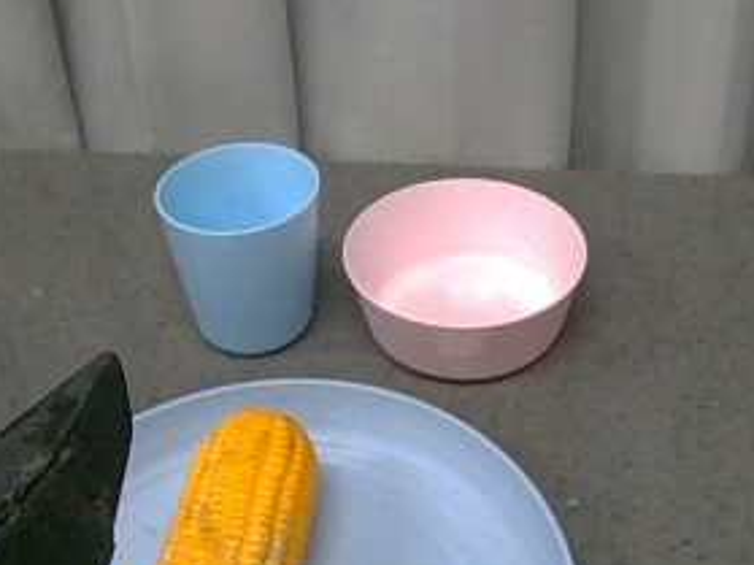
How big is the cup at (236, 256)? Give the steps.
True span: about 10.4 cm
Edges: (236, 144), (236, 352)
Span in pixels = 352 - 144 = 208 px
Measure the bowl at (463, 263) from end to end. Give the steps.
True span: about 11.4 cm
Edges: (349, 279), (579, 279)
Span in pixels = 579 - 349 = 230 px
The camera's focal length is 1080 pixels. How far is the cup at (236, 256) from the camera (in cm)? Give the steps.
Depth = focal length * true span / span in pixels = 1080 * 10.4 / 208 = 54.0 cm
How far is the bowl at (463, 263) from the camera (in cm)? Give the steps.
Depth = focal length * true span / span in pixels = 1080 * 11.4 / 230 = 53.5 cm
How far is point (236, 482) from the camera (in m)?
0.40
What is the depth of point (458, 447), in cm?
44.8
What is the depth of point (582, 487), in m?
0.46
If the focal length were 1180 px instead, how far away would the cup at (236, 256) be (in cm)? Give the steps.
Depth = focal length * true span / span in pixels = 1180 * 10.4 / 208 = 59.0 cm
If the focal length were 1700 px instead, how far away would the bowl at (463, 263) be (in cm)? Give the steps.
Depth = focal length * true span / span in pixels = 1700 * 11.4 / 230 = 84.3 cm
